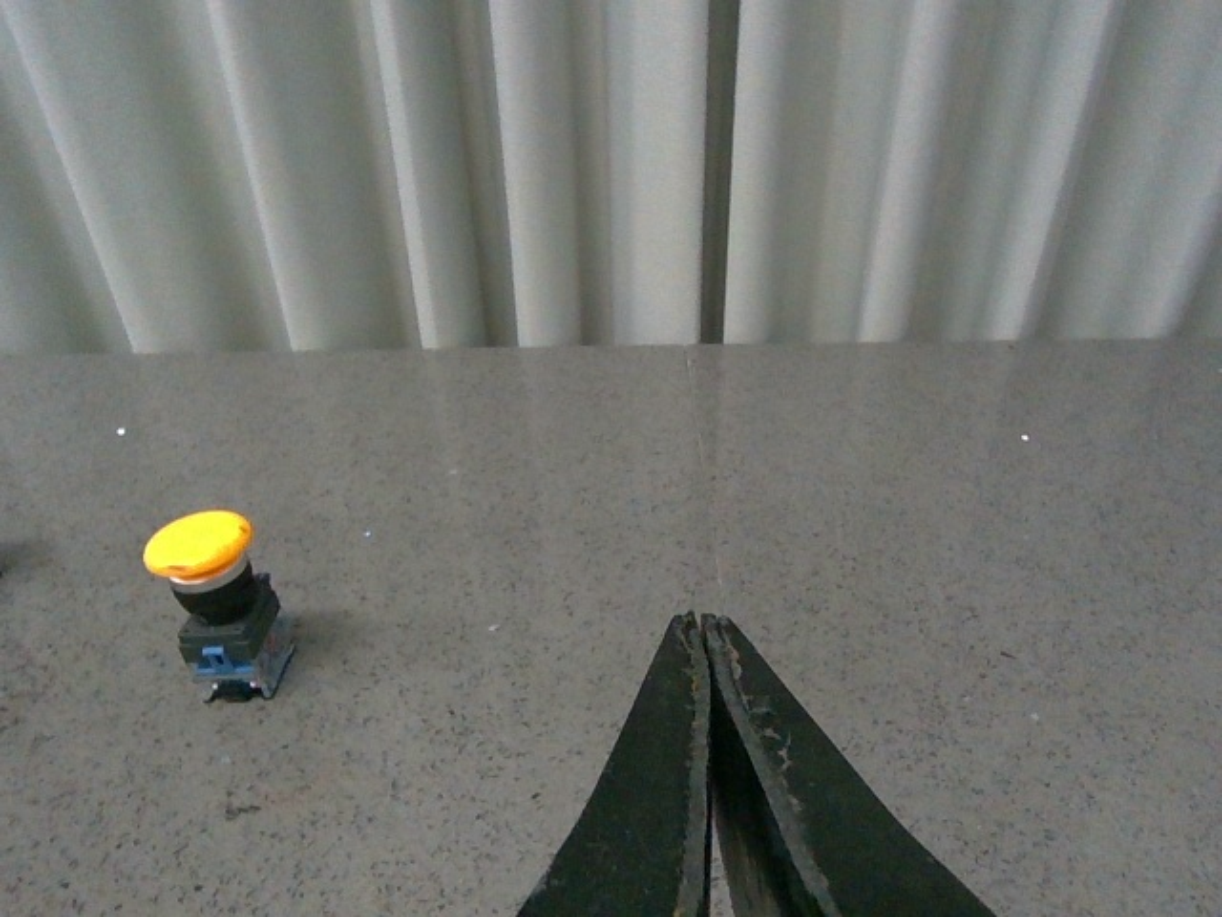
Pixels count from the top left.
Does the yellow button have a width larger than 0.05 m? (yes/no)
no
